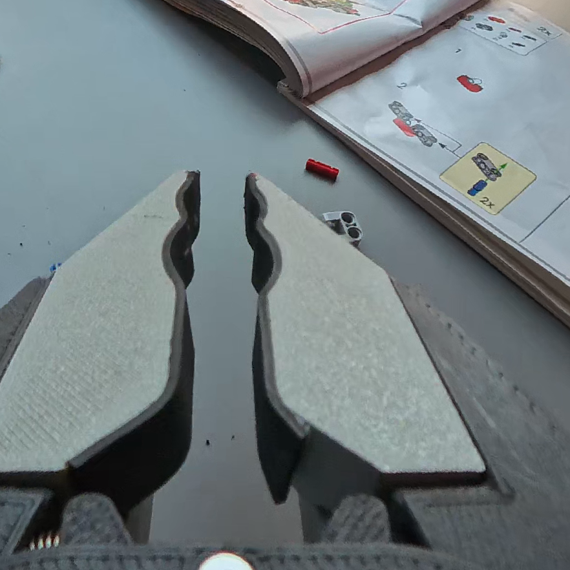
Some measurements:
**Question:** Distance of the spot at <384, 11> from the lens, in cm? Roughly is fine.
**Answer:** approx. 30 cm

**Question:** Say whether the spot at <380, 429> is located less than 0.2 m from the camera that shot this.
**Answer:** yes

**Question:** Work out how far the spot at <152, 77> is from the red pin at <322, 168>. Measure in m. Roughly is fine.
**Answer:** approx. 0.10 m

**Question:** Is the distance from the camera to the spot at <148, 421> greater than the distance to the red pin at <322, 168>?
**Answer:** no

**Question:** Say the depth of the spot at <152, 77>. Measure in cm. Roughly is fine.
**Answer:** approx. 26 cm

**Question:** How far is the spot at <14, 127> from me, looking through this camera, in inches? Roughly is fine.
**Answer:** approx. 9 in

